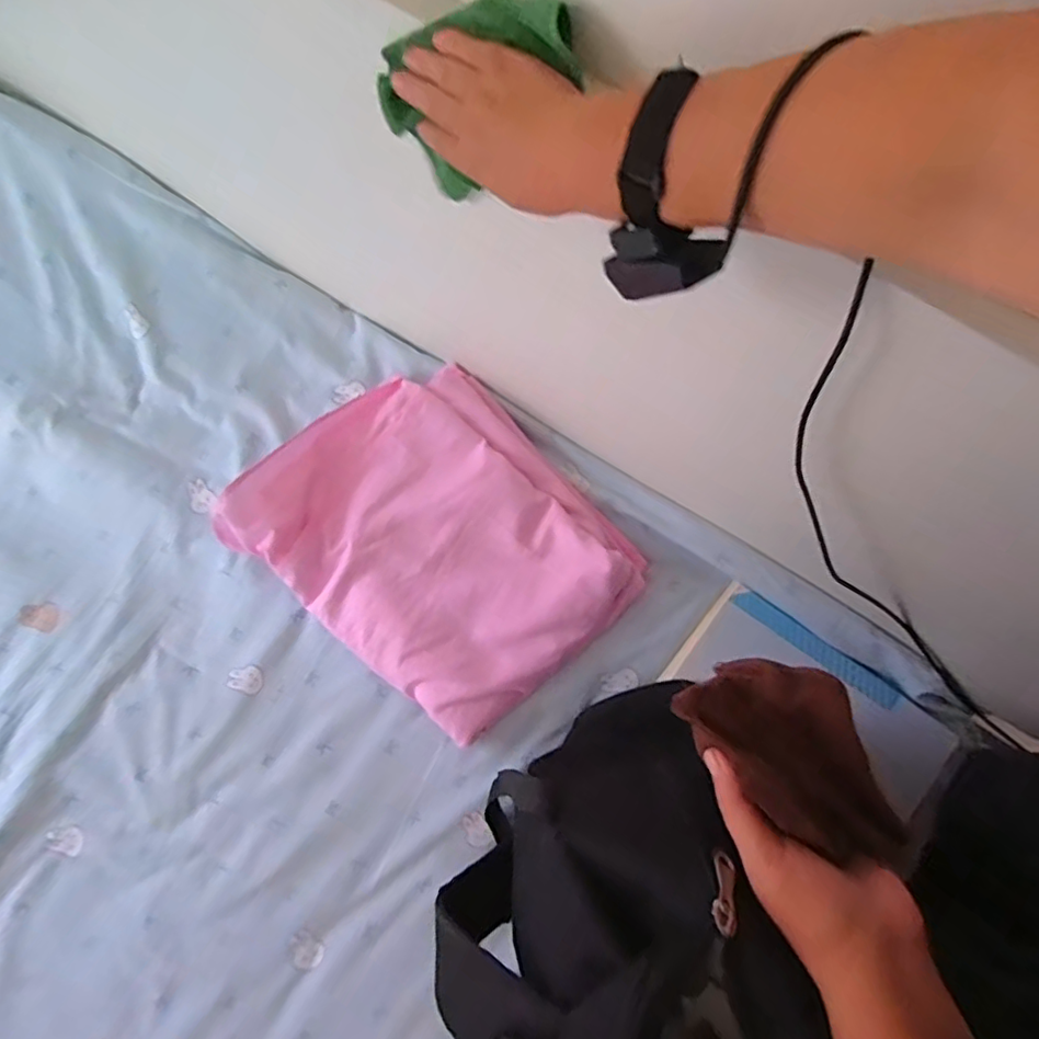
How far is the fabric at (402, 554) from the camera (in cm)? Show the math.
Endpoints: (308, 424), (548, 679)
Physical size ~ 40.2 cm
Apparent size = sqrt((548 - 308)**2 + (679 - 424)**2) = 350 px
Focal length ~ 610 px
Depth = focal length * physical size / apparent size = 610 * 40.2 / 350 = 70.1 cm
